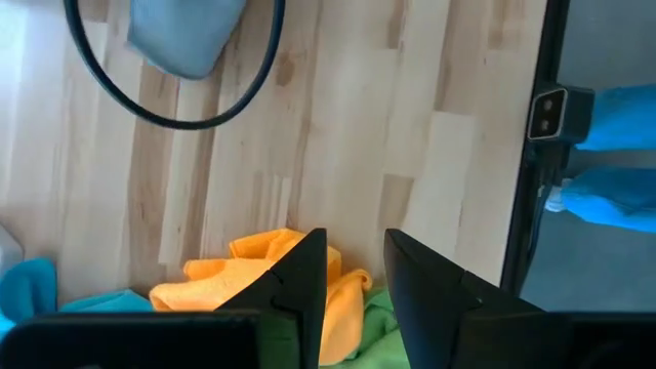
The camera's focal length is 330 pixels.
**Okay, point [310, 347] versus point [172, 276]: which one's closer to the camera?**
Point [310, 347]

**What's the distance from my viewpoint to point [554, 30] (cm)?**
About 32.3 centimetres

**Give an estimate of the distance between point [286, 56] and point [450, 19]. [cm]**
About 16.8 centimetres

